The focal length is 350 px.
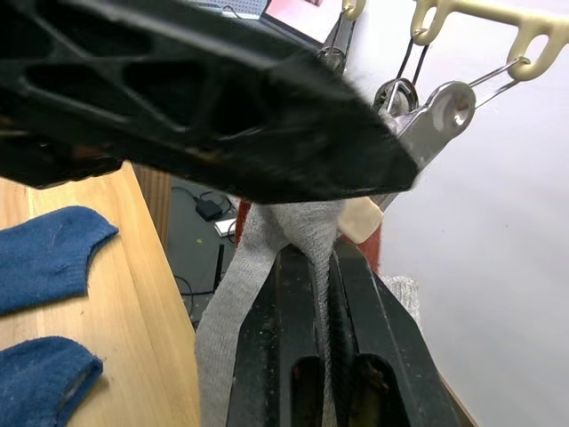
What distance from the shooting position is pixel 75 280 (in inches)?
10.80

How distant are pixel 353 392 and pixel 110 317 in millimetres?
258

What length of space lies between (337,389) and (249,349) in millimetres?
19

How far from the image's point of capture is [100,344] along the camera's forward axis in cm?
24.9

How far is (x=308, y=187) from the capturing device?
0.06 m

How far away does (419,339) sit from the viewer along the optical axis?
0.06 metres

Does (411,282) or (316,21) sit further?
(316,21)

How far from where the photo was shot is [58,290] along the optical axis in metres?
0.27

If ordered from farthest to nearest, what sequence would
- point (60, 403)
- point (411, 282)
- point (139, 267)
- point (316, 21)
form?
point (316, 21)
point (139, 267)
point (60, 403)
point (411, 282)

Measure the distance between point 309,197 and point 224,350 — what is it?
60 millimetres

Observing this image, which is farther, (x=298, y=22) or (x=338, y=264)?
(x=298, y=22)

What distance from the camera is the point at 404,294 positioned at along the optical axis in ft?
0.27

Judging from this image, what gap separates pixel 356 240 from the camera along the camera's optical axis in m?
0.11

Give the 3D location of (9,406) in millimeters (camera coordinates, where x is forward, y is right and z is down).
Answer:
(202, -164, 114)

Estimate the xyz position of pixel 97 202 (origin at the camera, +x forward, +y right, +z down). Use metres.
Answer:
(0.355, -0.196, -0.012)

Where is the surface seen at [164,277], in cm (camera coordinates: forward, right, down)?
(30.5, -10.9, 5.7)

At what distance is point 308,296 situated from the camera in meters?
0.07

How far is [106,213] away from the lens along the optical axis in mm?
345

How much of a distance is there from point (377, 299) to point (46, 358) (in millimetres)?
251

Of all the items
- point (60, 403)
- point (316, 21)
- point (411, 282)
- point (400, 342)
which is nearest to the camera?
point (400, 342)

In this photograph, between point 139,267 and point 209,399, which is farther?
point 139,267

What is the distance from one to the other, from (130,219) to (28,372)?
0.16 metres
